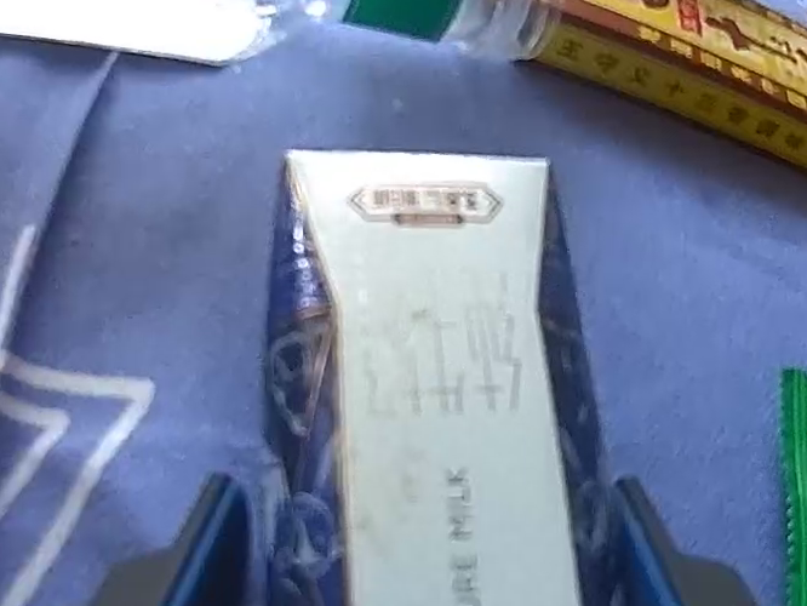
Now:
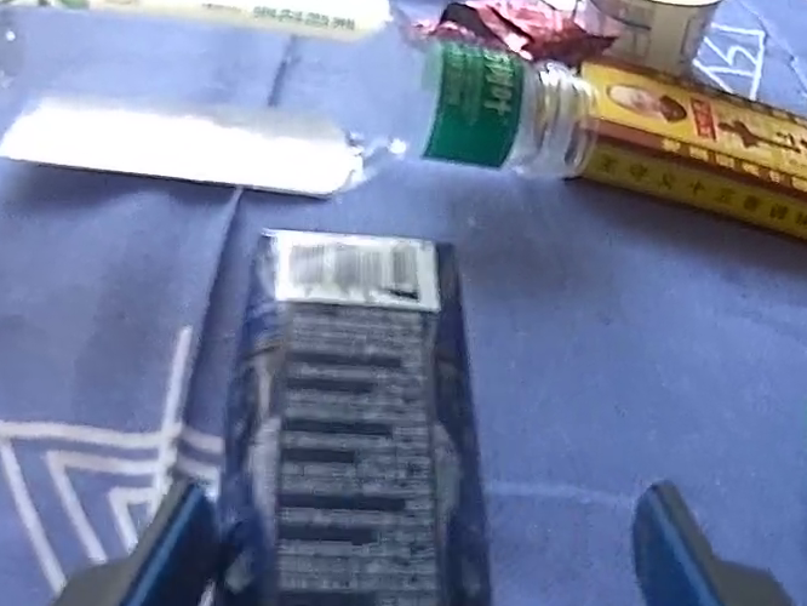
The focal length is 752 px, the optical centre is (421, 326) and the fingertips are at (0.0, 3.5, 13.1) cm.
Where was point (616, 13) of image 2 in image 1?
out of view
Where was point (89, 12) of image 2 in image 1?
out of view
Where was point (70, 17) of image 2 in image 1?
out of view
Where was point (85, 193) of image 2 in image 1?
out of view
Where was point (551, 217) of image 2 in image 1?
[497, 106]
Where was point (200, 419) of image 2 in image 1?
[34, 347]
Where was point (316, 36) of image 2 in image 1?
out of view
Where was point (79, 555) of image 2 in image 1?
out of view
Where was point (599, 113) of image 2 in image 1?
out of view
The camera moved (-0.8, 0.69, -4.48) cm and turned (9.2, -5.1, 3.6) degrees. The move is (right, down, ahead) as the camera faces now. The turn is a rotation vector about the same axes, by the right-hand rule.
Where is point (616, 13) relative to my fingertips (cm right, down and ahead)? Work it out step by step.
In image 1: out of view, so can't triangulate
Depth by eye ≈ 28.9 cm
Right of the camera ≈ 8.2 cm
Down from the camera ≈ -13.1 cm
From the fingertips = (right, down, depth) - fingertips = (8.2, -13.1, 28.9) - (0.0, 3.5, 13.1) = (8.2, -16.6, 15.8) cm
Between the fingers? no
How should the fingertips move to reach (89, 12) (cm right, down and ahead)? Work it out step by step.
In image 1: out of view, so can't triangulate
Depth by eye ≈ 18.7 cm
Right of the camera ≈ -9.5 cm
Down from the camera ≈ -9.0 cm
From the fingertips = (right, down, depth) - fingertips = (-9.5, -9.0, 18.7) - (0.0, 3.5, 13.1) = (-9.5, -12.5, 5.6) cm
Between the fingers? no
